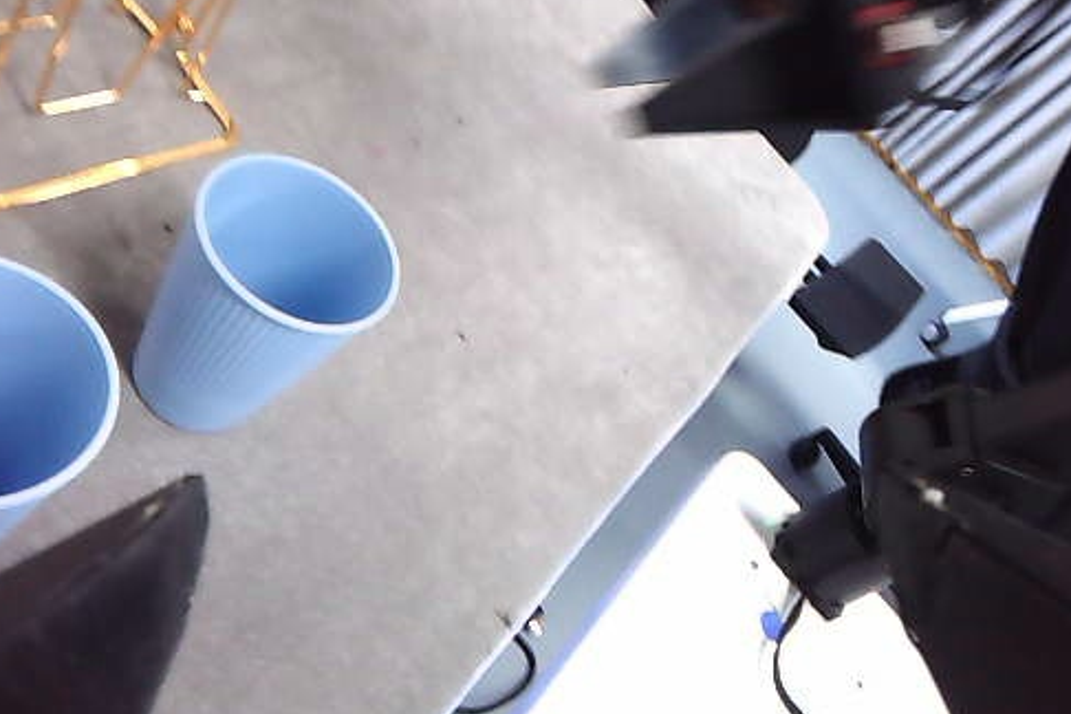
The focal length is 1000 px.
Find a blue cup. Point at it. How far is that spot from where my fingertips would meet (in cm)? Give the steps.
Where the fingertips would meet: at (544, 503), depth ≈ 13.3 cm
Blue cup: at (280, 272), depth ≈ 44.7 cm
Ahead = object depth − fingertip depth = 44.7 − 13.3 = 31.4 cm
Right of the fingertips ≈ -11.8 cm
Down from the fingertips ≈ -4.0 cm
Total distance = √(ahead² + right² + down²) = √(31.4² + (-11.8)² + (-4.0)²) = 33.8 cm
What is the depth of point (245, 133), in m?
0.563
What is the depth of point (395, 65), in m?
0.685
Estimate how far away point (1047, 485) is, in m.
0.510
